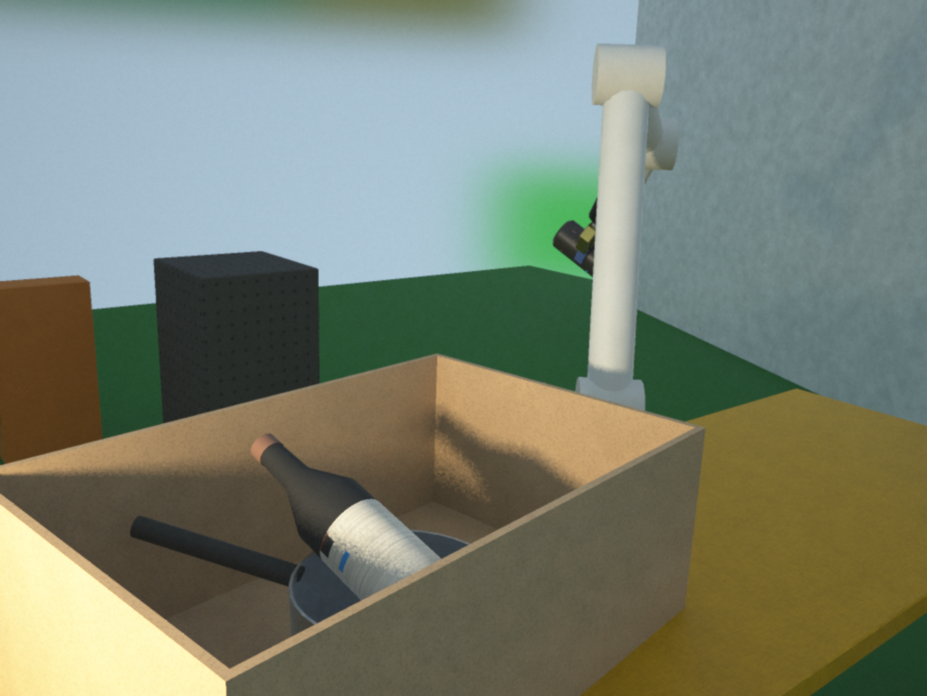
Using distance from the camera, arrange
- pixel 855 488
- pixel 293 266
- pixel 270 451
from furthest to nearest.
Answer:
pixel 293 266 > pixel 855 488 > pixel 270 451

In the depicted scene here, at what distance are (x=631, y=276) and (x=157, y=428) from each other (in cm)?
66.5

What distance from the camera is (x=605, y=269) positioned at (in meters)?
1.19

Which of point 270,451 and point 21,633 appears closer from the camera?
point 21,633

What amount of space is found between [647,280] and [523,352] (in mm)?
1401

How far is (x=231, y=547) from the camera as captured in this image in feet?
2.65

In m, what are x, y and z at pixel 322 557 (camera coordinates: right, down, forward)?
(-0.132, 0.196, 0.790)

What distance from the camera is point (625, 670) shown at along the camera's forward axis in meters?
0.86

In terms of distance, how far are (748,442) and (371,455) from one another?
2.431ft

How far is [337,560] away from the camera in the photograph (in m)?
0.77

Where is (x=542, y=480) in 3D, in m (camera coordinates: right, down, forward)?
(0.101, 0.168, 1.070)

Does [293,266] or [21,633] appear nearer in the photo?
[21,633]

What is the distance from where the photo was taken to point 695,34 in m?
4.78

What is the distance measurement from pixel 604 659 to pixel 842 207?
11.034 feet

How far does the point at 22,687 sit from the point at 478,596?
16.04 inches

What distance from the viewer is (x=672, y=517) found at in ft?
2.94

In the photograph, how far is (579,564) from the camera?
0.76 meters

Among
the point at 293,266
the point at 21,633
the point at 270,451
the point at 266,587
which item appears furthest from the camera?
the point at 293,266

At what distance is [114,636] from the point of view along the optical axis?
1.874 ft

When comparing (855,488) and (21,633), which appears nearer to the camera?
(21,633)

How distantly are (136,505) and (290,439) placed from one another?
193mm

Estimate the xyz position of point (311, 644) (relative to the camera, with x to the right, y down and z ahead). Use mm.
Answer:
(-94, 184, 524)

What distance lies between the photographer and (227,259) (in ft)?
9.70
